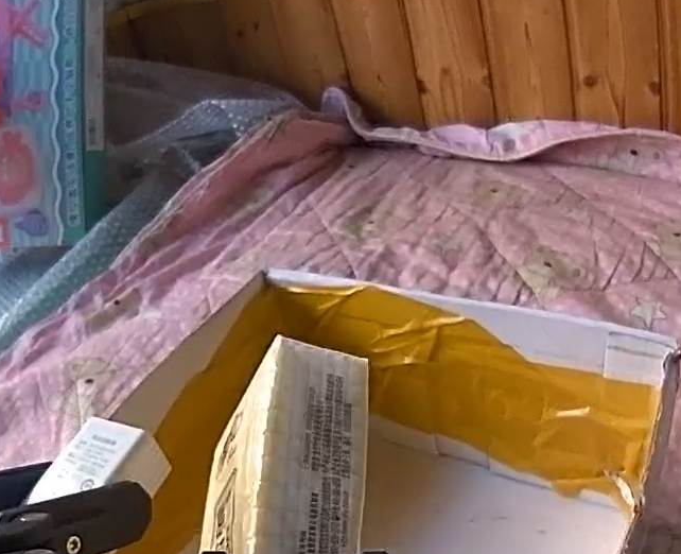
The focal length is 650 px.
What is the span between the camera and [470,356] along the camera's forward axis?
0.32 m

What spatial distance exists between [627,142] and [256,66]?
47.7 cm

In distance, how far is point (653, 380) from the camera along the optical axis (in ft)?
0.86

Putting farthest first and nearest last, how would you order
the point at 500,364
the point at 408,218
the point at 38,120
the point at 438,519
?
the point at 38,120, the point at 408,218, the point at 438,519, the point at 500,364

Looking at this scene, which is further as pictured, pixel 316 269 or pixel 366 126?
pixel 366 126

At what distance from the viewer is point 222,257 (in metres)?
0.62

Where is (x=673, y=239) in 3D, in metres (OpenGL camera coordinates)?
(0.278, 0.042, -0.500)

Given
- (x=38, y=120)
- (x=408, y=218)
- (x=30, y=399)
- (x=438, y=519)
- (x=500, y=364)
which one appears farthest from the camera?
(x=38, y=120)

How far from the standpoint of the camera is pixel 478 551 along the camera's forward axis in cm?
31.5

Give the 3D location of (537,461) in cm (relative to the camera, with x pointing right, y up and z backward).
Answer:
(10.7, -9.5, -33.1)

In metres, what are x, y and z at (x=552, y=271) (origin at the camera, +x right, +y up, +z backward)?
(0.165, 0.009, -0.495)

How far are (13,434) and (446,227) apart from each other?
1.317 ft

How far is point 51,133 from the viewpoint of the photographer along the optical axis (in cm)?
70.3

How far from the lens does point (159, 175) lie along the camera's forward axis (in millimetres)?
740

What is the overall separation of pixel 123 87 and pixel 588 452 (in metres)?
0.69

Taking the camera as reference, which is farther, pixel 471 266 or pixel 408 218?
pixel 408 218

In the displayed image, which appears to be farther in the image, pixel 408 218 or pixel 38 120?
pixel 38 120

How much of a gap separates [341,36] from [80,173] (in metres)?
0.34

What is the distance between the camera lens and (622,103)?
58.8cm

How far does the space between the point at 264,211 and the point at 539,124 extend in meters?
0.30

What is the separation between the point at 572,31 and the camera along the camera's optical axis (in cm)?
58.0

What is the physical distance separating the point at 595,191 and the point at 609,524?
1.170 ft

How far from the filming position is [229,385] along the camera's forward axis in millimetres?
347
